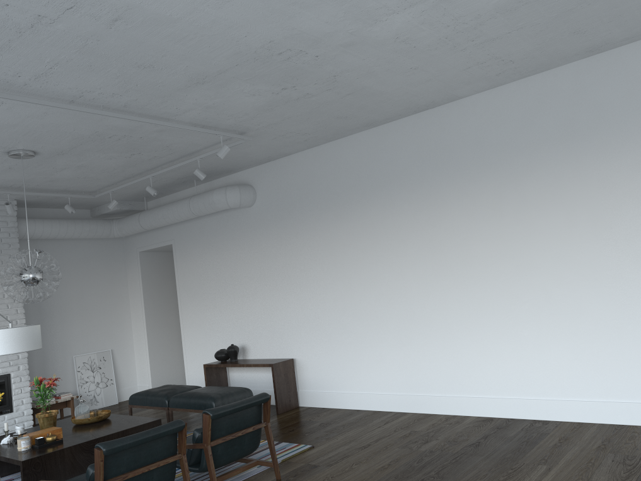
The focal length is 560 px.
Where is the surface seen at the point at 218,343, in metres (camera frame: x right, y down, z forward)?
(-1.50, 1.52, 8.19)

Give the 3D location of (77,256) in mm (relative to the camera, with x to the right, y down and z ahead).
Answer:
(-3927, 255, 9039)

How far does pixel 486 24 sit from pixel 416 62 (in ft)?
2.29

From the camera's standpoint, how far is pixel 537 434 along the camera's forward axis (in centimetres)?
485

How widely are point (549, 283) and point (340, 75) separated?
270 centimetres

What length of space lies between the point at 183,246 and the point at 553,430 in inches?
230

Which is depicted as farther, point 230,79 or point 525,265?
point 525,265

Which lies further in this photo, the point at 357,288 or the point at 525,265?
the point at 357,288

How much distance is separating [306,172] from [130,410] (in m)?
3.70

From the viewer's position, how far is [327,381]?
690 centimetres

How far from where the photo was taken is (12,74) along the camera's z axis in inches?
154

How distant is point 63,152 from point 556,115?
4944 millimetres

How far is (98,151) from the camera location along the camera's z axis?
6.03m

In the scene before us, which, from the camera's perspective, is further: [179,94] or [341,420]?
[341,420]

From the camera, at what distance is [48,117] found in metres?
4.83

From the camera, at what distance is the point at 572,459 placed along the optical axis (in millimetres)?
4141

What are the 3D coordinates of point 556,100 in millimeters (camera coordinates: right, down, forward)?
(2173, -1286, 5144)

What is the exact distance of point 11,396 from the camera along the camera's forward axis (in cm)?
744

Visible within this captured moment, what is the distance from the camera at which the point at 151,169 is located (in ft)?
23.3

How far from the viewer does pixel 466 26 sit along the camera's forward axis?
13.2 ft

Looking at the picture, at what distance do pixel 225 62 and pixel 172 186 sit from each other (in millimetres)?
4426

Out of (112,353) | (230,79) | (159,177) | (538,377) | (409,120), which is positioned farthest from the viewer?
(112,353)

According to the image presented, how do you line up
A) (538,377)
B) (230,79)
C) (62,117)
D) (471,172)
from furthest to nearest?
(471,172) → (538,377) → (62,117) → (230,79)
